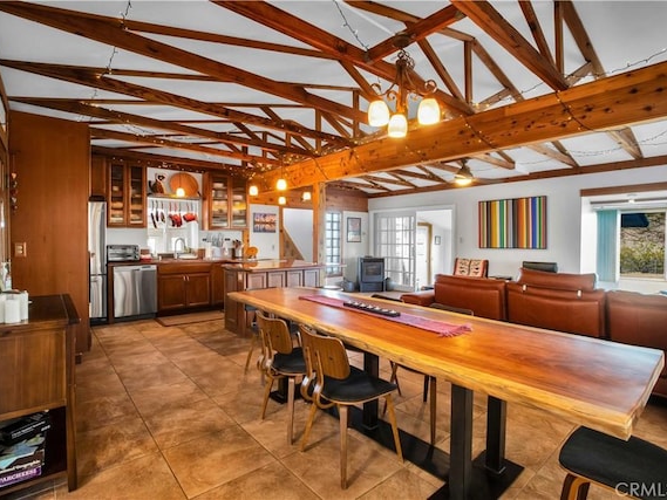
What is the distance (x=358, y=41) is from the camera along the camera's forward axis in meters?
2.95

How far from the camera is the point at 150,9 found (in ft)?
7.52

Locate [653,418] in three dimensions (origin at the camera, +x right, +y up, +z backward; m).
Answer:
(2.42, -1.27, -2.78)

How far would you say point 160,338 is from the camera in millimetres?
4709

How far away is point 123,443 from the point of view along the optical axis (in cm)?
235

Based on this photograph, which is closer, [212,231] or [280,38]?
[280,38]

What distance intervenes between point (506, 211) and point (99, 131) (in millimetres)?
6914

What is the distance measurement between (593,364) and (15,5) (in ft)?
11.7

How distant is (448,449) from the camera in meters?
2.30

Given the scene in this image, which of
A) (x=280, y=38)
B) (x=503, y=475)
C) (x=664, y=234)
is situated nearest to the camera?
(x=503, y=475)

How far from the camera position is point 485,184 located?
7.52m

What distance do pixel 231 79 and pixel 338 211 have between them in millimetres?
6286

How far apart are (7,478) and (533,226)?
749 cm

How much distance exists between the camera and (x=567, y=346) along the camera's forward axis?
1.82 metres

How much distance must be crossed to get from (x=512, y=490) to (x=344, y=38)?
321 centimetres

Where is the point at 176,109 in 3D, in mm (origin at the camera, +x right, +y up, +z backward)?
(-1877, 1682, -4344)

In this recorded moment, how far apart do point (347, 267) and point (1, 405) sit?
26.1 ft

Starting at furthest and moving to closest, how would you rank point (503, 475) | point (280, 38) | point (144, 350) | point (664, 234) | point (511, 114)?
point (664, 234)
point (144, 350)
point (511, 114)
point (280, 38)
point (503, 475)

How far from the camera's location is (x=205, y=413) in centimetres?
274

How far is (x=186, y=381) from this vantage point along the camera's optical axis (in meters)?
3.36

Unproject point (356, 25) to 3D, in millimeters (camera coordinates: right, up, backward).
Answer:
(173, 1667, -2702)

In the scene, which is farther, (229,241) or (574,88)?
(229,241)

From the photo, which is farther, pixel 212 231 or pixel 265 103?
pixel 212 231
